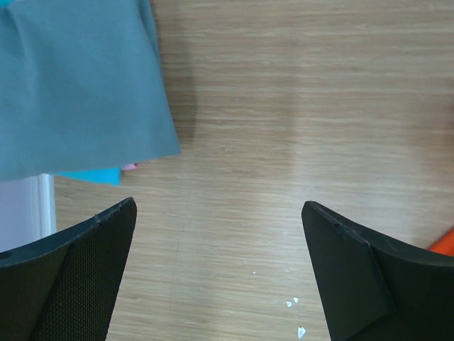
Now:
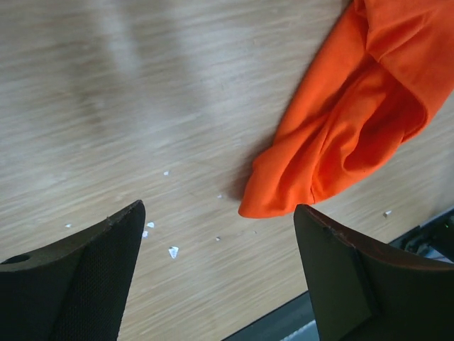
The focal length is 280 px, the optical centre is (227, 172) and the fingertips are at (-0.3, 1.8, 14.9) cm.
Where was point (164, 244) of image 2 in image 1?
[297, 320]
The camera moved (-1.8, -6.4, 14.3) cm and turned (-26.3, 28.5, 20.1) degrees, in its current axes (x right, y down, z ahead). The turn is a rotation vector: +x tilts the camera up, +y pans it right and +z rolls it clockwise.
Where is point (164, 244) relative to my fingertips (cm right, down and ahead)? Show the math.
Match in image 1: (297, 320)
Lens distortion: small
With the camera's turn undone = (297, 320) rotated by (26.3, -28.5, -20.1) degrees = (175, 173)
Disparity in y = 173 - 244 = -71 px
Pixels from centre = 173 - 172 = 1 px
Depth = (focal length × move down - pixels from centre × move ahead) / disparity = (280 × (-6.4) - 1 × 14.3) / (-71) = (-1792 - 14.3) / (-71) = -1806.3 / (-71) = 25.4 cm
Right of the camera = (x - centre x) × depth / focal length = (164 - 227) × 25.4 / 280 = -5.7 cm
Down from the camera = (y - centre y) × depth / focal length = (244 - 172) × 25.4 / 280 = 6.5 cm
Offset = (right, down, depth) - fingertips = (-5.7, 6.5, 25.4) - (-0.3, 1.8, 14.9) = (-5.4, 4.7, 10.5) cm
If I closed now, would that point be between the fingertips? no
